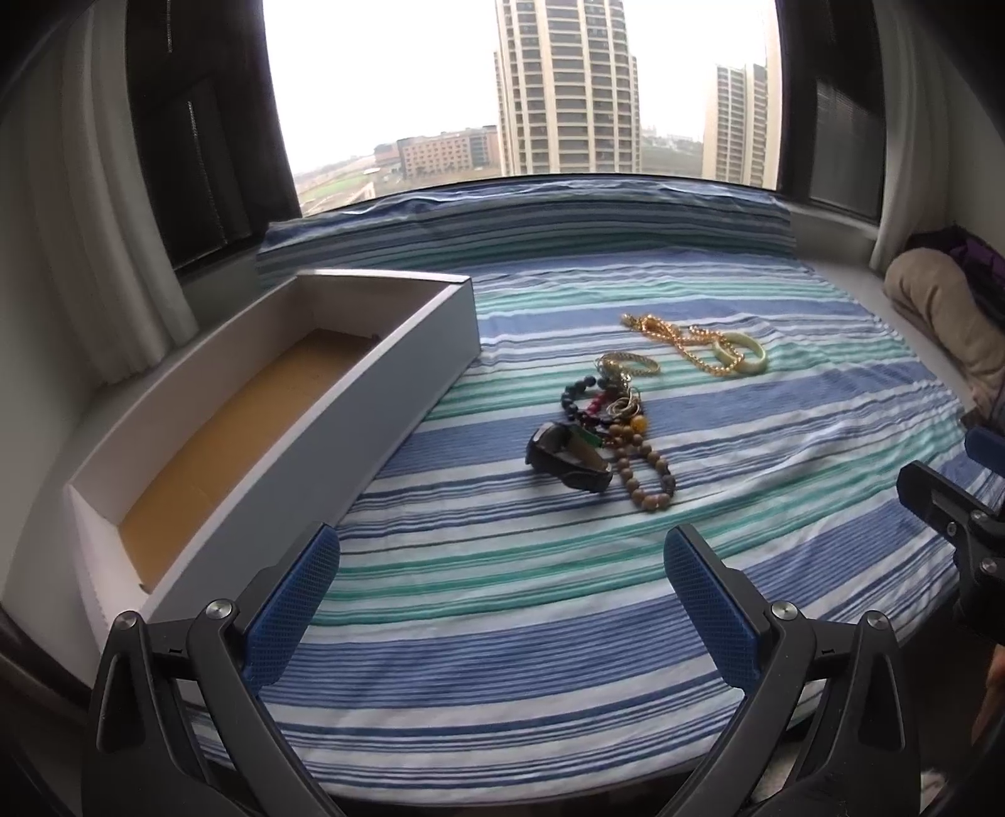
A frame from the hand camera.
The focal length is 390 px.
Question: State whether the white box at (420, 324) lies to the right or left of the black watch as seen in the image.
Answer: left

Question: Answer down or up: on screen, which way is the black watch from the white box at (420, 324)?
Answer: down

